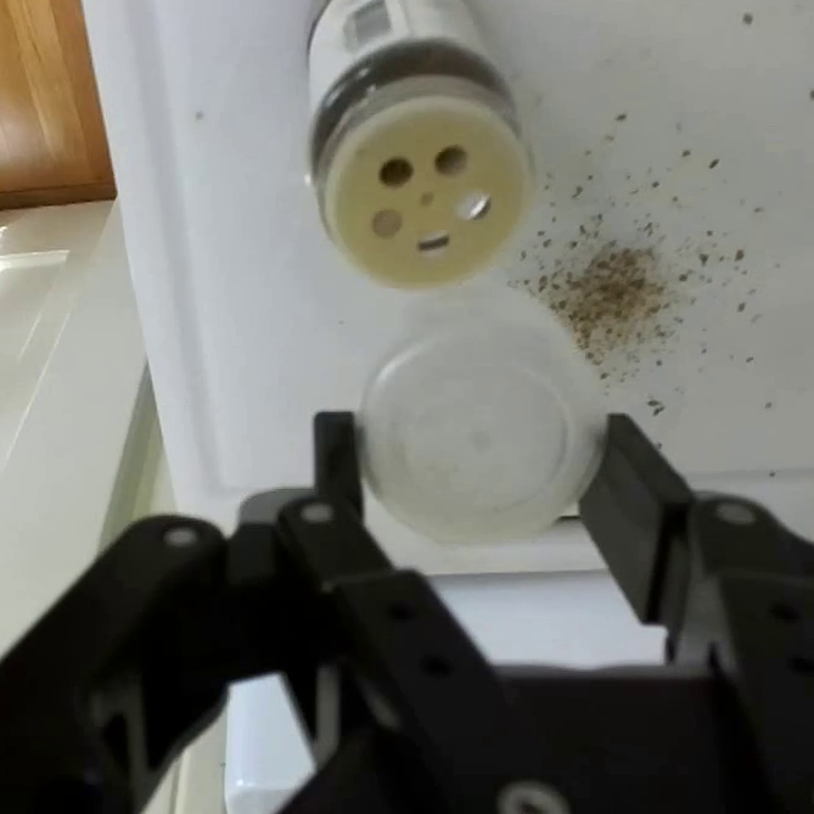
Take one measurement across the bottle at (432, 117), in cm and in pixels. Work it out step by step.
Physical span ≈ 3.9 cm
Edges: (311, 155), (508, 94)
Apparent span = √((508 - 311)² + (155 - 94)²) = 206 px
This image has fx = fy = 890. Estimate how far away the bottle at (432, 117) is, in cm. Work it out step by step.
Distance = focal length · physical span / apparent span = 890 · 3.9 / 206 = 16.8 cm
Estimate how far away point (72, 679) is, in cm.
9.1
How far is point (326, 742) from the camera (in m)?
0.11
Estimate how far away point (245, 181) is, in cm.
28.1
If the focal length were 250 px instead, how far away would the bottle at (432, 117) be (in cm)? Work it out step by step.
Distance = focal length · physical span / apparent span = 250 · 3.9 / 206 = 4.7 cm
